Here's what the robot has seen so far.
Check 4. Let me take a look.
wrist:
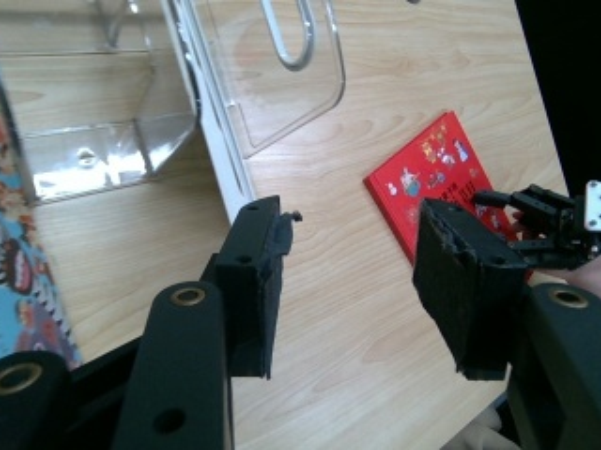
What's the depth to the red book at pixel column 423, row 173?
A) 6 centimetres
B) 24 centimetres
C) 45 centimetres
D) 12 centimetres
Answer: C)
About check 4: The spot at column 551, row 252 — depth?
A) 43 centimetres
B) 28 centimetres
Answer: A)
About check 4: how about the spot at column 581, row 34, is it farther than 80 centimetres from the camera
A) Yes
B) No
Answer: A)
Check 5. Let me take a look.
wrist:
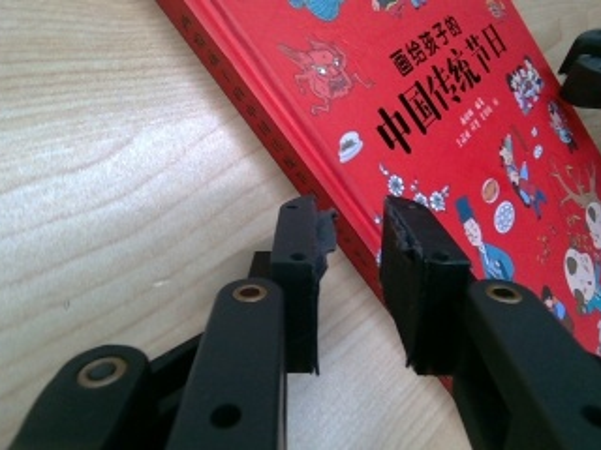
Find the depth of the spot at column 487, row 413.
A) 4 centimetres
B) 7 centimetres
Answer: B)
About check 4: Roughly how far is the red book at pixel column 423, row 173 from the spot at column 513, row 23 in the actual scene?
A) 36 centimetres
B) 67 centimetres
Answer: A)
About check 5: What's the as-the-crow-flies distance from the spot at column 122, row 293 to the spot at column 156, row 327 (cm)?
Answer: 1 centimetre.
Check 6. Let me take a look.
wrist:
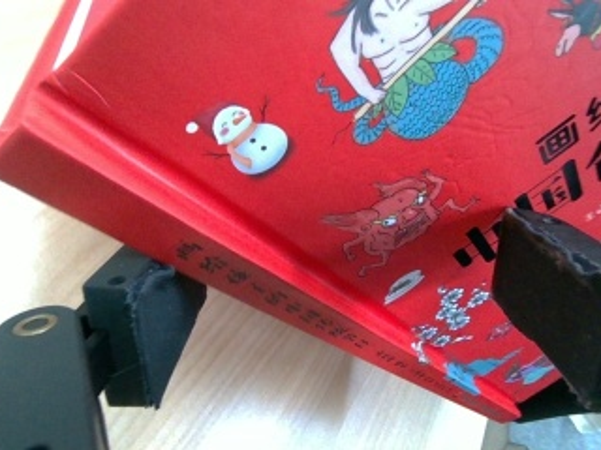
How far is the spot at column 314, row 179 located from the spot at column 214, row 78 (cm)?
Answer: 3 centimetres.
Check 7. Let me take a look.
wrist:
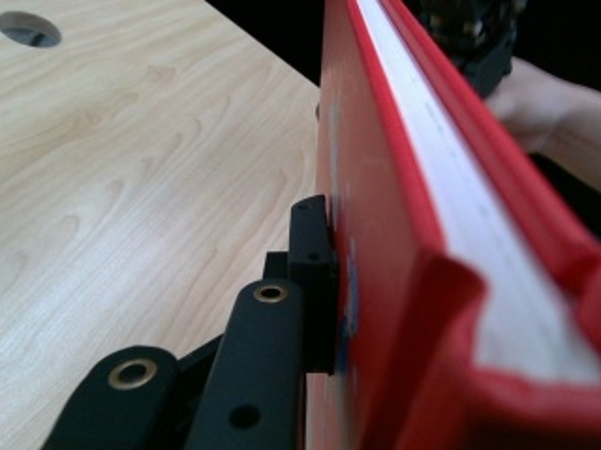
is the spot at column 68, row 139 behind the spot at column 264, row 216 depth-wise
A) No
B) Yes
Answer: A)
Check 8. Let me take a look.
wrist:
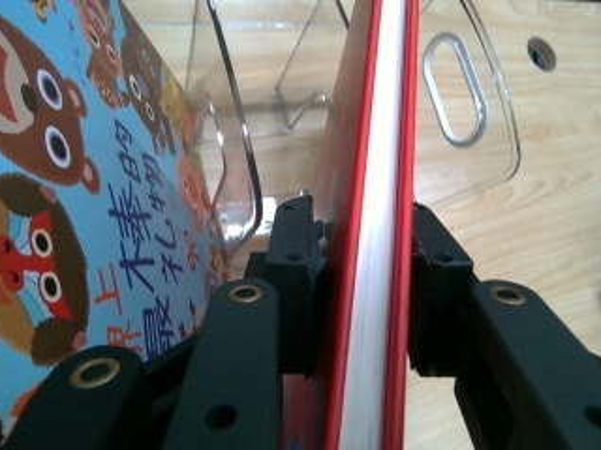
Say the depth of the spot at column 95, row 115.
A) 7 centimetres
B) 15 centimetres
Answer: B)
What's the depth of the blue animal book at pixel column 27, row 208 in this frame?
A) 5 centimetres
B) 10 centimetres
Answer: B)
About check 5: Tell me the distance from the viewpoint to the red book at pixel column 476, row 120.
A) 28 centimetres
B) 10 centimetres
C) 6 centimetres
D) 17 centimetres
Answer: D)
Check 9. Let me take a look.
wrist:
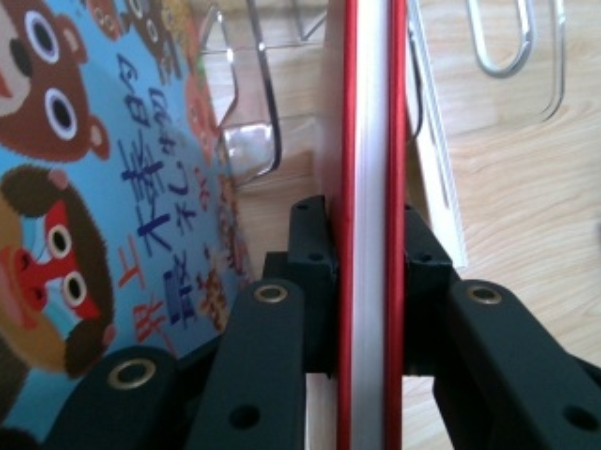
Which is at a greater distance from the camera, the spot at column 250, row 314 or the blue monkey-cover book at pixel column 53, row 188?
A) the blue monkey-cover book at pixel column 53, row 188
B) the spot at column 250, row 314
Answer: A)
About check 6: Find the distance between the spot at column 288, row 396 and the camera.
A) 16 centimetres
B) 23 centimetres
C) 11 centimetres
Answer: B)
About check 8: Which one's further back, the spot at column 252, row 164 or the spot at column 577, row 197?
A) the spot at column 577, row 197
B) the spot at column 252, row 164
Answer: A)
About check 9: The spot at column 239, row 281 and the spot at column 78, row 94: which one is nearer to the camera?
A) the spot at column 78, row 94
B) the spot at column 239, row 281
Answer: A)
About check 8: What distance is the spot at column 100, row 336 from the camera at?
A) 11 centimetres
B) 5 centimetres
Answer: A)
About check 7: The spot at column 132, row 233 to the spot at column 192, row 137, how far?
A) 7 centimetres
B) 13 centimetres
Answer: B)
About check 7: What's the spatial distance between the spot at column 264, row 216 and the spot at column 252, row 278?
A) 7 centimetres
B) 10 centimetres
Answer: A)
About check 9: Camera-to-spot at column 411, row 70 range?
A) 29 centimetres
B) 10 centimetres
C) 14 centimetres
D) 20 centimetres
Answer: D)
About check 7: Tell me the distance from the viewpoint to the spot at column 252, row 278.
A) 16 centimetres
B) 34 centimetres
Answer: B)
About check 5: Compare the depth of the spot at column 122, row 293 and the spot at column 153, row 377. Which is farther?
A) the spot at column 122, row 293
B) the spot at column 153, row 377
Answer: A)
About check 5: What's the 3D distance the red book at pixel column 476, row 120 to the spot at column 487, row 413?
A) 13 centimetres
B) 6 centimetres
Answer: A)
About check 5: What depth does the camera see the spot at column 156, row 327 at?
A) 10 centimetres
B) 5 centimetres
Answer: A)
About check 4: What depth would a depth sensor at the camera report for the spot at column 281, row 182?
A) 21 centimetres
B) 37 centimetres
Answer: B)
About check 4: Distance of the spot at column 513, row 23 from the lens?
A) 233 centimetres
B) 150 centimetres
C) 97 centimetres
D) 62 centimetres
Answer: D)
